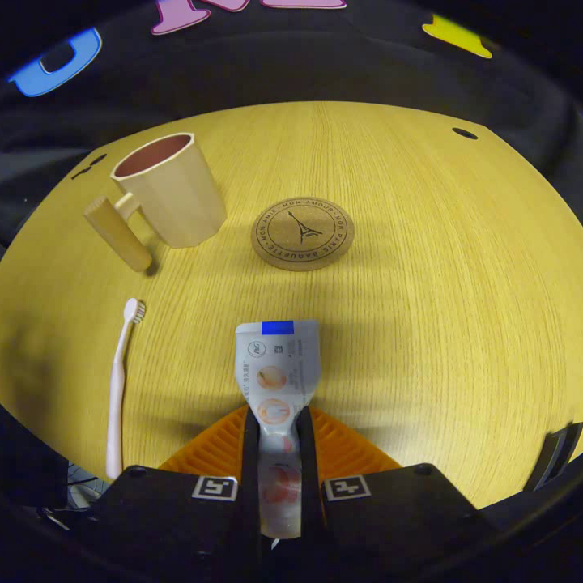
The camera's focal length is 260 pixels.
- If a spotlight sweeping sideways lit the white toothpaste tube first and then the beige cup, which way was it moving, right or left? Format: JSON
- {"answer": "left"}
- Suppose the picture is rotated 270 degrees counterclockwise. Is the beige cup then in the top or bottom half? Format: JSON
- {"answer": "top"}
- Which of the beige cup or the white toothpaste tube would a wiper moving downward from the image's top border reach sooner? Format: JSON
- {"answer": "the beige cup"}
